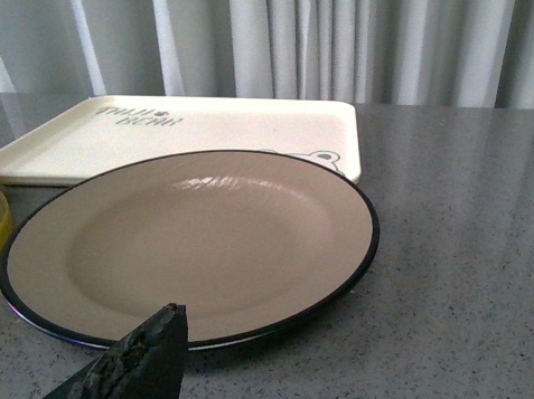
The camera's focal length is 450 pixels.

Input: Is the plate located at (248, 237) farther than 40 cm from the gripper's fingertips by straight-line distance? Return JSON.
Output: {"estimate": false}
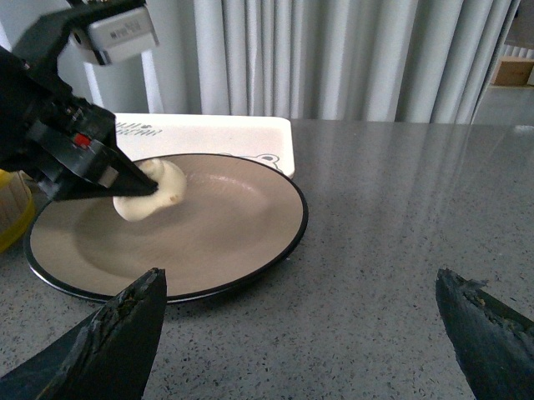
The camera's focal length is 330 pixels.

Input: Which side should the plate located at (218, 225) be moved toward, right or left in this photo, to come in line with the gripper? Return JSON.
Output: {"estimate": "right"}
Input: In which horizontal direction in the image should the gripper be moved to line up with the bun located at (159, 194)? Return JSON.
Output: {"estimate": "left"}
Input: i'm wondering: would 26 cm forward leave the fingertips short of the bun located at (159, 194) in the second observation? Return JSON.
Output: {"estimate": false}
